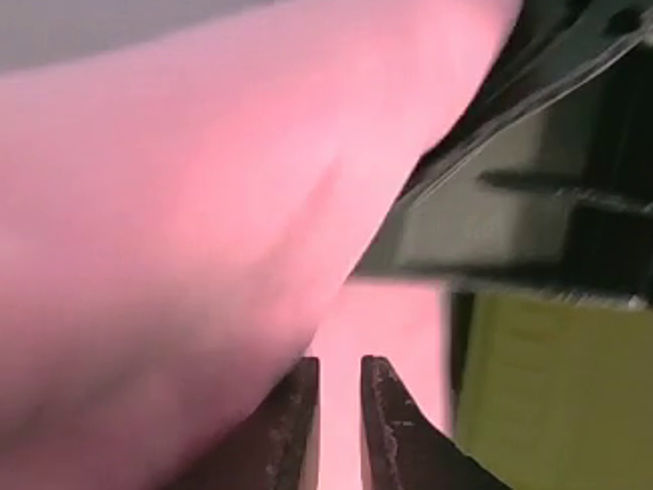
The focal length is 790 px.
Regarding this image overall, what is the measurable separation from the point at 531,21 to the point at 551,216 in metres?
0.045

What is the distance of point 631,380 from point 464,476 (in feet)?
1.163

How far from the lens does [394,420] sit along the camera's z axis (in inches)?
4.25

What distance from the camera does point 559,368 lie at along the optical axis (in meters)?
0.425

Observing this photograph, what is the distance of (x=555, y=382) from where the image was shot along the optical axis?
0.427 m

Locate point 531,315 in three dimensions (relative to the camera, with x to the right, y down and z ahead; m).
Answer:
(0.113, 0.039, 0.429)

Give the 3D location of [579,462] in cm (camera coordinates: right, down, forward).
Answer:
(14.1, 12.1, 43.0)

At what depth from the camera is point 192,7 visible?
14.9 centimetres

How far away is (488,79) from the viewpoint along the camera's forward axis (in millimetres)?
173

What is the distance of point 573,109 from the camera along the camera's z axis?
17.7 cm

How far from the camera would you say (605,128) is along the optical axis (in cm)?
18.3

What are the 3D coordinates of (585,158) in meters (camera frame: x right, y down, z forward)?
(0.061, -0.020, 0.184)

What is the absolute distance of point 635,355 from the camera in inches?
15.98

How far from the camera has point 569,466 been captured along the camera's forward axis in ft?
1.420

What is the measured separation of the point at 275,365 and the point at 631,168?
10.1cm
